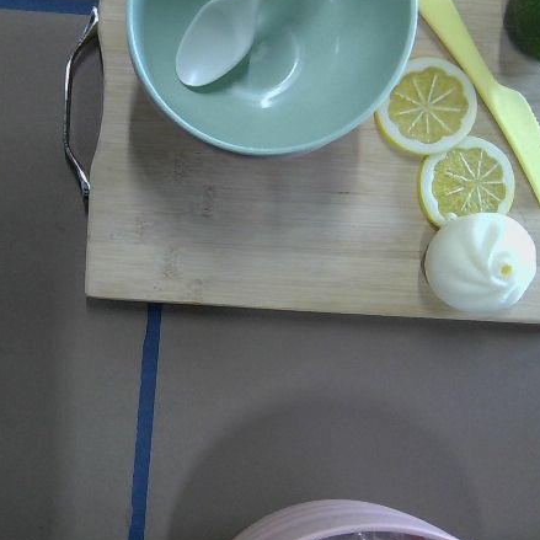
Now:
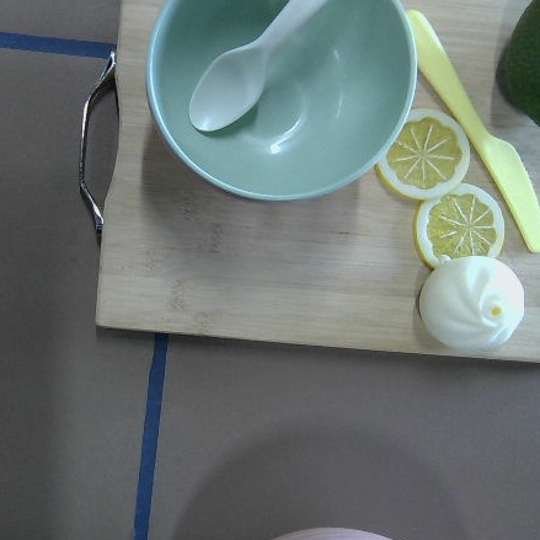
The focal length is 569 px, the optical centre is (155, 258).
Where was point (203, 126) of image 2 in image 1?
[191, 80]
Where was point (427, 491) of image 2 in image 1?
[435, 460]
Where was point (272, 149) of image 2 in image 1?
[265, 102]
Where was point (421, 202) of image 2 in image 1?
[425, 157]
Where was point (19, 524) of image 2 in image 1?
[12, 502]
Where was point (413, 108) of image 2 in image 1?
[416, 56]
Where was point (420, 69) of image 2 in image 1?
[421, 13]
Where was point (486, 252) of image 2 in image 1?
[495, 209]
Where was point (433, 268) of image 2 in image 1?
[439, 227]
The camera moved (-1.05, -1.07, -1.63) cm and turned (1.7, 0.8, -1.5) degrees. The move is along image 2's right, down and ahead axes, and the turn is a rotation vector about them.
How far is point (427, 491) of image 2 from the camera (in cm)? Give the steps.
Same point in image 1: (435, 460)
Lens distortion: small
With the camera's turn undone = (435, 460) rotated by (-1.7, -0.8, 1.5) degrees = (423, 485)
Shift in y = 485 − 491 = -6 px, too small to triangulate
Depth ≈ 37.3 cm
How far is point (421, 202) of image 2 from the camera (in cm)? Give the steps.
Same point in image 1: (425, 157)
Lens distortion: small
With the camera's turn undone = (425, 157) rotated by (-1.7, -0.8, 1.5) degrees = (416, 182)
Shift in y = 182 − 202 = -20 px
Pixels from centre = 182 − 258 = -76 px
Depth = (focal length × move down − pixels from centre × move ahead) ÷ shift = (569 × (-1.07) − (-76) × (-1.63)) ÷ (-20) = (-608.83 − 123.88) ÷ (-20) = -732.71 ÷ (-20) = 36.6 cm
